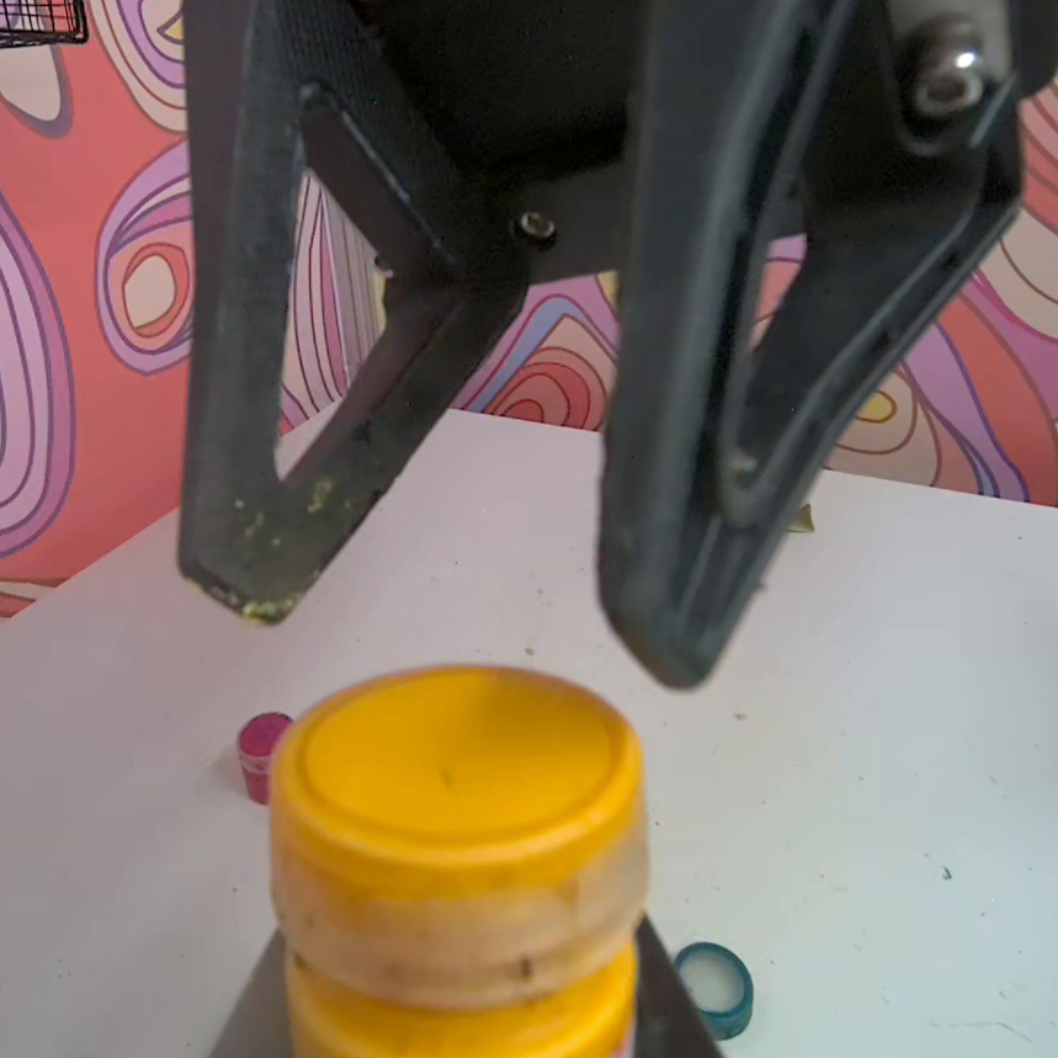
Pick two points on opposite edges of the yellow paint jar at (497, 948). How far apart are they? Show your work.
Physical span ≈ 2.9 cm
Edge pixels: (291, 948), (633, 948)
Apparent span = 633 - 291 = 342 px
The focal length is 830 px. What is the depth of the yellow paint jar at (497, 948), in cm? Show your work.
Distance = focal length * physical span / apparent span = 830 * 2.9 / 342 = 7.0 cm
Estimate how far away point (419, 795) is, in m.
0.069
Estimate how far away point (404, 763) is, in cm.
7.3
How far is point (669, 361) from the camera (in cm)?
6.7
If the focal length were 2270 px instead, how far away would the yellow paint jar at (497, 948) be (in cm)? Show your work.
Distance = focal length * physical span / apparent span = 2270 * 2.9 / 342 = 19.2 cm
